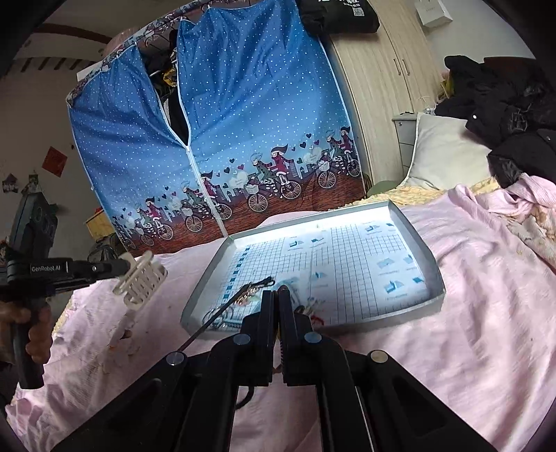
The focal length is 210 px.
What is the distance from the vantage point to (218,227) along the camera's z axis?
1.105 meters

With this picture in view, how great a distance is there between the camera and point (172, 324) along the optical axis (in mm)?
322

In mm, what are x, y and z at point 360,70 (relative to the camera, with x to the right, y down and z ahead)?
(435, -869, 750)

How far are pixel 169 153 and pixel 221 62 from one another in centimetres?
52.4

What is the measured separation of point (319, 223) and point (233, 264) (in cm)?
19.1

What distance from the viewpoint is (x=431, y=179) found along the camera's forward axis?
492mm

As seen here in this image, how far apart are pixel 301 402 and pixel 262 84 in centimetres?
104.3

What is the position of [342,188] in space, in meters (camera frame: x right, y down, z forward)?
(0.353, -0.278, 1.046)

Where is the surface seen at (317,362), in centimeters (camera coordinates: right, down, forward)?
(1.5, 4.3, 6.7)

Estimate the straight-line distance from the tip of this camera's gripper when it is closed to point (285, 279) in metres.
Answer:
0.203

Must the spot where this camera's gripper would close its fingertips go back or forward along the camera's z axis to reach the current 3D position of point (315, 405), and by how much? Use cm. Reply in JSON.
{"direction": "forward", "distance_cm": 2.8}

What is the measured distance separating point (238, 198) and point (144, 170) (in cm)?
55.3

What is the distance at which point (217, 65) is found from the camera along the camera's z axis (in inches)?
28.40

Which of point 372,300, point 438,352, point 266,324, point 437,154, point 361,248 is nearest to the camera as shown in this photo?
point 266,324

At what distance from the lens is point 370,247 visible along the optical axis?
31.8 centimetres

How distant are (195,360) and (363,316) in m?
0.212

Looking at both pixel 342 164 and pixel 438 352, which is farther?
pixel 342 164

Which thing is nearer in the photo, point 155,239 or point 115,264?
point 115,264

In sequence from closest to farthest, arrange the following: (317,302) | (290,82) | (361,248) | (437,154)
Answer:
(317,302)
(361,248)
(437,154)
(290,82)

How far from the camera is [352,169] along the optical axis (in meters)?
1.012

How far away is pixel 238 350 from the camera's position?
0.072 meters

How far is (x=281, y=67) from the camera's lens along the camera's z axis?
2.340 ft

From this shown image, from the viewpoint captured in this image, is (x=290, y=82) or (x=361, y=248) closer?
(x=361, y=248)

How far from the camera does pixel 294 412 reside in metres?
0.158

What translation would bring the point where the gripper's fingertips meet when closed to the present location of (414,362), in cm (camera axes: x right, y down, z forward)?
(13.3, 7.9, 1.9)

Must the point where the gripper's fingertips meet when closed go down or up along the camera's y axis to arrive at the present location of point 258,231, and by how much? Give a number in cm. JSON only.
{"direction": "up", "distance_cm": 5.9}

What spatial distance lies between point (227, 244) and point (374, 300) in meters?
0.323
